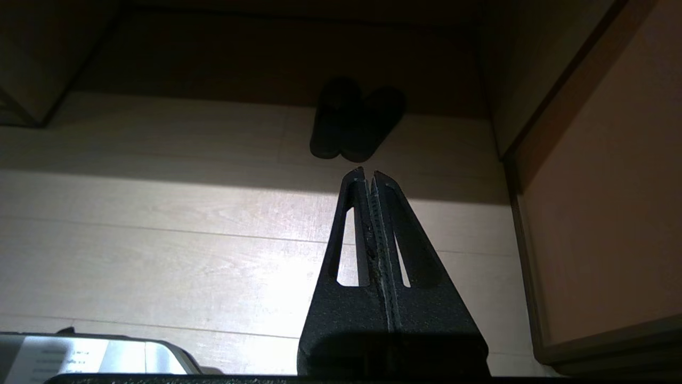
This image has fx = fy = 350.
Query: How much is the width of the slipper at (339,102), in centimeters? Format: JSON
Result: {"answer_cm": 11.3}
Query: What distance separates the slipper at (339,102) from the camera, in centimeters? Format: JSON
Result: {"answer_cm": 89.3}
